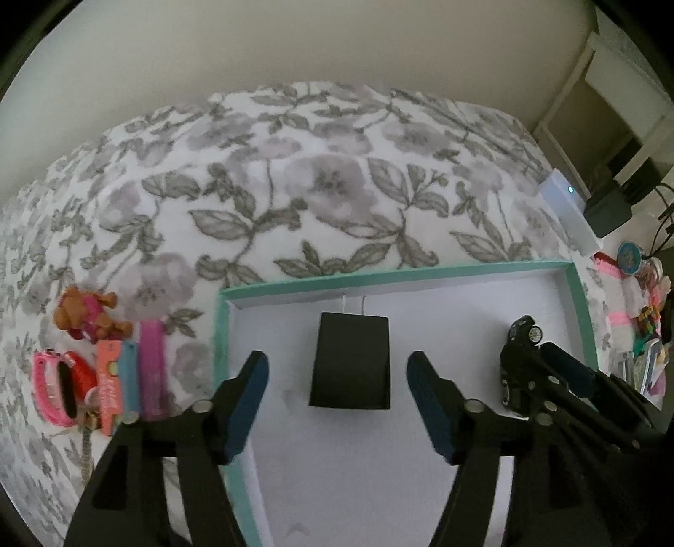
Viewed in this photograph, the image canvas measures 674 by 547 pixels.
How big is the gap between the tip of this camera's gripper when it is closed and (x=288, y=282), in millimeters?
47

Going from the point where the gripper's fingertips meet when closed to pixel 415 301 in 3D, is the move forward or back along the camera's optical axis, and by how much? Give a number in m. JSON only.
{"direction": "forward", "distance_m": 0.037}

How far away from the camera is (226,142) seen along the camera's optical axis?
21.3cm

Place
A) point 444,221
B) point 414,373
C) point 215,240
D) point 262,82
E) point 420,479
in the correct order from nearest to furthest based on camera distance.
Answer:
point 414,373, point 420,479, point 215,240, point 444,221, point 262,82

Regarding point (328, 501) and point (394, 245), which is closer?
point (328, 501)

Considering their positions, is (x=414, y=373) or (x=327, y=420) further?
(x=327, y=420)

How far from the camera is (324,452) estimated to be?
134 mm

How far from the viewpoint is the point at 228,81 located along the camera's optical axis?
0.26m

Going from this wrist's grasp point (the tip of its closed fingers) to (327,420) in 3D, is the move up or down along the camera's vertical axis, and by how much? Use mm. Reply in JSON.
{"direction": "down", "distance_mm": 44}

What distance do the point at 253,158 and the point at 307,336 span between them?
16.6cm

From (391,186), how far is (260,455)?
219mm

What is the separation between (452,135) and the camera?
0.790 ft

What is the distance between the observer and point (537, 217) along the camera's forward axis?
0.21m

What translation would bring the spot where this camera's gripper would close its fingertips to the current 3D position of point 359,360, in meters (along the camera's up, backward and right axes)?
(-0.001, 0.002, 0.012)

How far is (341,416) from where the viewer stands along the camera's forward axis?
14.2 cm

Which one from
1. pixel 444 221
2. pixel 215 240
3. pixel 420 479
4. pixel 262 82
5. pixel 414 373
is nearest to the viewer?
pixel 414 373

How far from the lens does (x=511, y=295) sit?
176mm

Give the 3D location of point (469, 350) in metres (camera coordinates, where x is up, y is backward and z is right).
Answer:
(-0.043, -0.160, 0.093)

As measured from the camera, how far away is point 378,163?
0.20m

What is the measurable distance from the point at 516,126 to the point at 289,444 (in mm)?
503

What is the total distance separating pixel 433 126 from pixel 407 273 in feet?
0.71

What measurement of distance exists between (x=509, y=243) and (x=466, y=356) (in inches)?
4.70

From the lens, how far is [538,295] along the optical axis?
17.9 cm

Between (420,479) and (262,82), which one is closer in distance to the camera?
(420,479)

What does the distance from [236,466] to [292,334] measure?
8.7 centimetres

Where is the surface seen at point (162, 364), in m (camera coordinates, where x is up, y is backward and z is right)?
(-0.051, -0.141, -0.117)

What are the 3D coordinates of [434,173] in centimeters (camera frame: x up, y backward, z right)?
(10.2, -20.0, 8.6)
